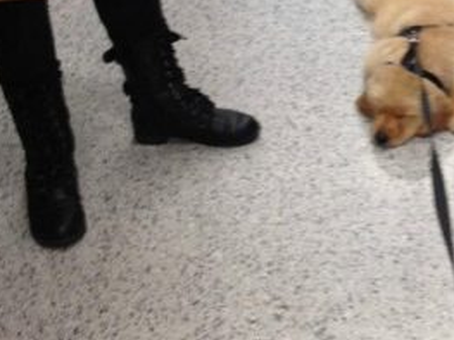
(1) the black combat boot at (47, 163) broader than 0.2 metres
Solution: nope
